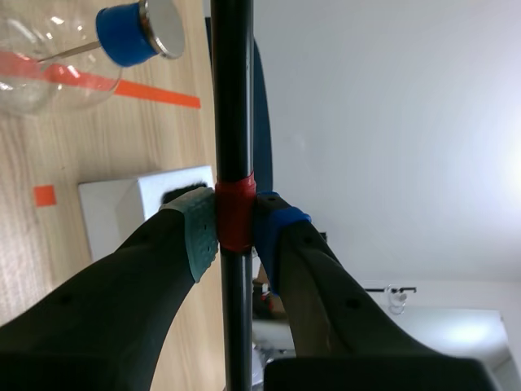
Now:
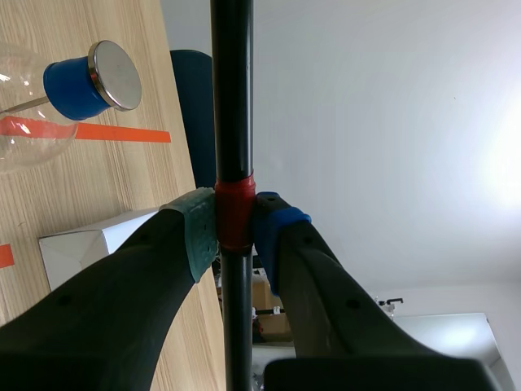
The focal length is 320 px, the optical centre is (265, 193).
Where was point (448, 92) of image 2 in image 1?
[485, 79]
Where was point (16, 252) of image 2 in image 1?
[59, 193]
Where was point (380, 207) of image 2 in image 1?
[401, 195]
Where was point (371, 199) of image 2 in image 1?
[393, 186]
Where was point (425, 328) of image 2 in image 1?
[436, 321]
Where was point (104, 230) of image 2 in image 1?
[139, 180]
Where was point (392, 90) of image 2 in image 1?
[426, 75]
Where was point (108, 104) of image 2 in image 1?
[155, 51]
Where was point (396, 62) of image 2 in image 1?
[433, 44]
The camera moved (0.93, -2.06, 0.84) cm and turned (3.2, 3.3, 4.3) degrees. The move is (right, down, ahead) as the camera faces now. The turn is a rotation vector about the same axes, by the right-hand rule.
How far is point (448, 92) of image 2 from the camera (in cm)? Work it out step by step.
Same point in image 1: (485, 79)
Lens distortion: small
Corrected for the turn = (485, 79) rotated by (-3.2, -3.3, -4.3) degrees = (447, 88)
Parallax in y = 88 - 92 = -4 px, too small to triangulate
Depth by eye ~ 131.5 cm
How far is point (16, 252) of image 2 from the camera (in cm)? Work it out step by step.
Same point in image 1: (59, 193)
Lens distortion: small
Corrected for the turn = (59, 193) rotated by (-3.2, -3.3, -4.3) degrees = (33, 228)
Parallax in y = 228 - 252 = -24 px
Pixels from centre = 228 - 193 = 35 px
Depth = (focal length * move down - pixels from centre * move ahead) / parallax = (320 * (-2.06) - 35 * 0.84) / (-24) = (-659.2 - 29.4) / (-24) = -688.6 / (-24) = 28.7 cm
